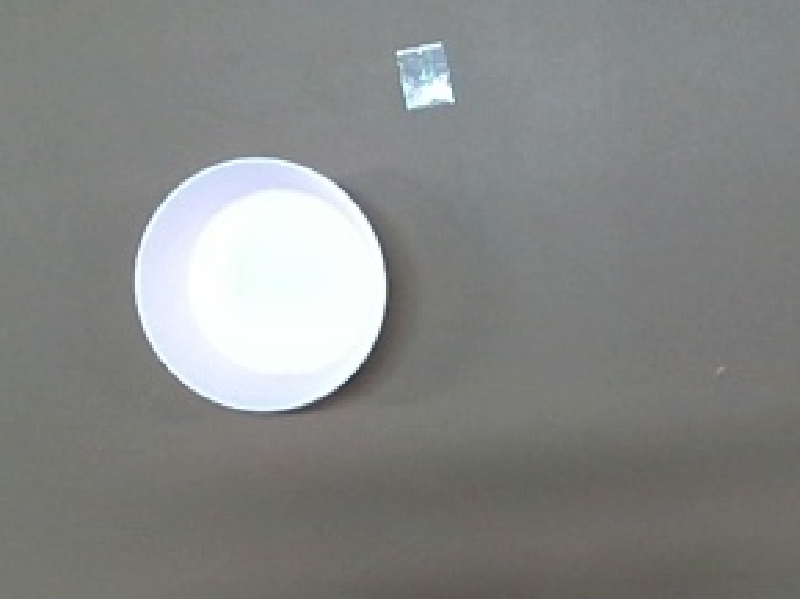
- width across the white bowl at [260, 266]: 0.119 metres
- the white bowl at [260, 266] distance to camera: 0.536 metres
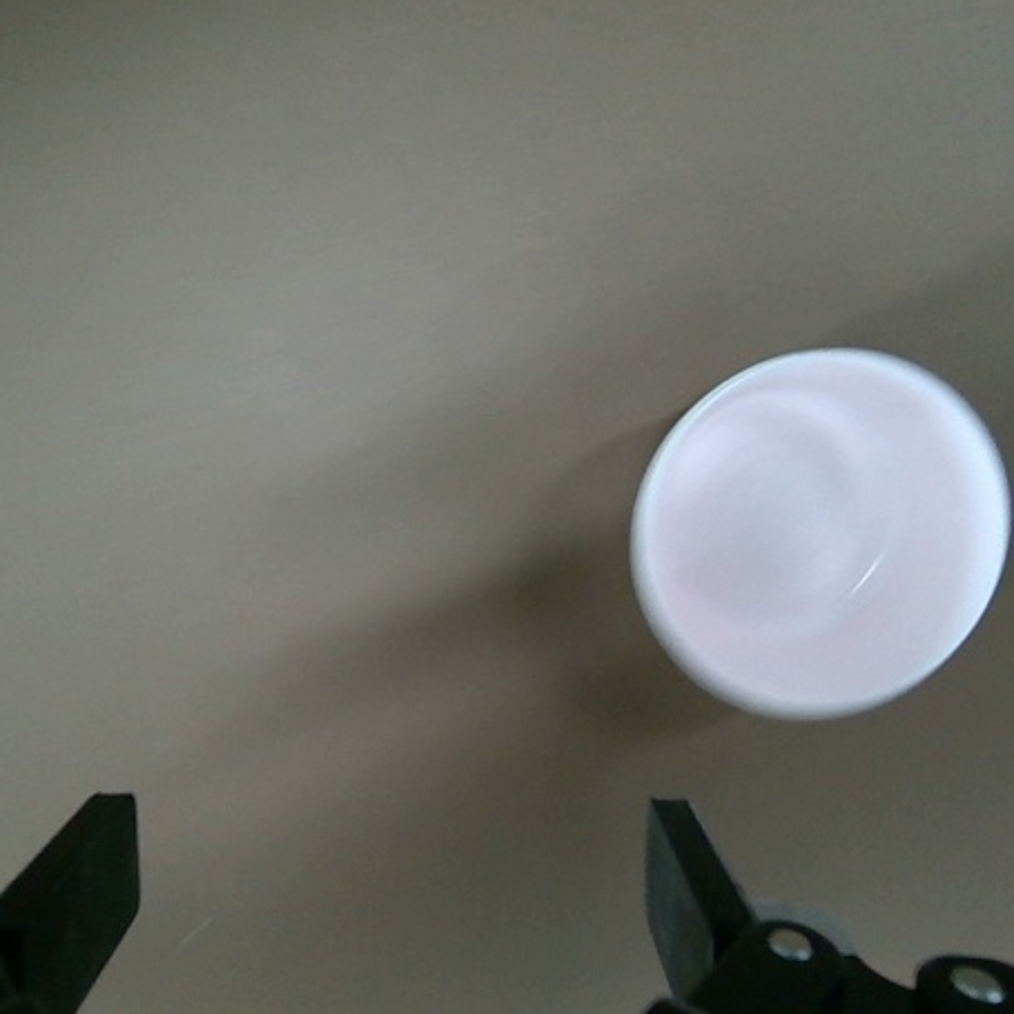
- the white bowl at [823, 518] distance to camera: 0.320 metres
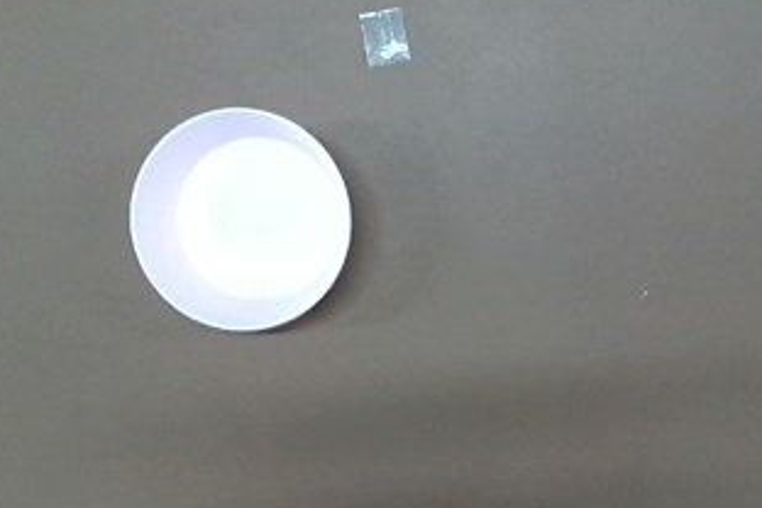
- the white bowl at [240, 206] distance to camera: 0.541 metres
